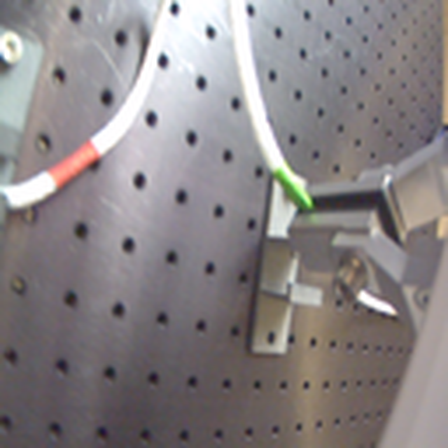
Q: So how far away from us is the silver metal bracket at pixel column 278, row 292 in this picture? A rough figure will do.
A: About 22 cm from the camera.
